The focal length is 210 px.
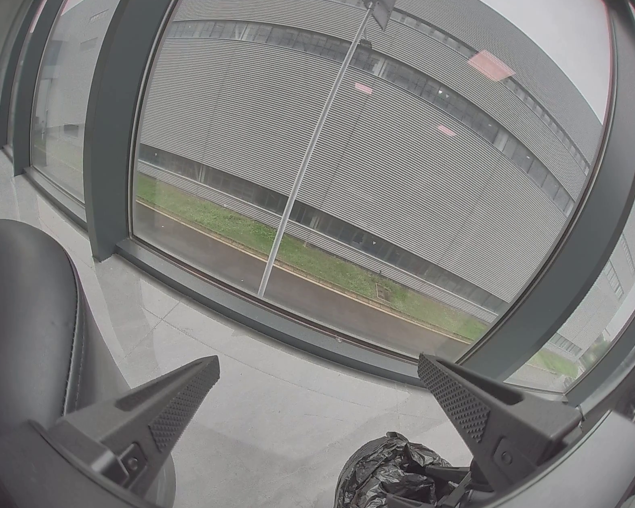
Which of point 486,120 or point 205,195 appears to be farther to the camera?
point 205,195

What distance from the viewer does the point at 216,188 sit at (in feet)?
1.713

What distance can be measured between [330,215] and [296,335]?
1.226 feet

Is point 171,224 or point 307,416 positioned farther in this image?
point 171,224

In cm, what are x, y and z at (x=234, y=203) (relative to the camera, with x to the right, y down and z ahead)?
(-22.3, -13.6, 53.4)

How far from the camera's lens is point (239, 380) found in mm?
464

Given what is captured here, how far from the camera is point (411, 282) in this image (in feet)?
1.856

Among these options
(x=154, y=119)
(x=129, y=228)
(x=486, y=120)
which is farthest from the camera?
(x=129, y=228)

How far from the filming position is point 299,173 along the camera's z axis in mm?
483

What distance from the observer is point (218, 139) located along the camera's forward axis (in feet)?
1.530

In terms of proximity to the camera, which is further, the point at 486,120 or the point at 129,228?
the point at 129,228

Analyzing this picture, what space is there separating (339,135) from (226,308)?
0.570 metres

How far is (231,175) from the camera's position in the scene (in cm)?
50.3

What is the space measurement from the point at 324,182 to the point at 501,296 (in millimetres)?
669

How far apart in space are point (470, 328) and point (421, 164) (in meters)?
0.579

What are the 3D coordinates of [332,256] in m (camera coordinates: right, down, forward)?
(0.040, 0.007, 0.564)

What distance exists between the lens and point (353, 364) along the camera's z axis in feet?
2.067

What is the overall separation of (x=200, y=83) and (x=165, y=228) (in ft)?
1.492

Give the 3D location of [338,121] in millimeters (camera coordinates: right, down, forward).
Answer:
(47, -299, 425)

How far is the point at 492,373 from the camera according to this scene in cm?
51.7

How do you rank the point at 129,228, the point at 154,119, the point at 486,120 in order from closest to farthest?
1. the point at 486,120
2. the point at 154,119
3. the point at 129,228

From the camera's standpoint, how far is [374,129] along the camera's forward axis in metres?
0.420

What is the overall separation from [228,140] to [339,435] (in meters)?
0.815
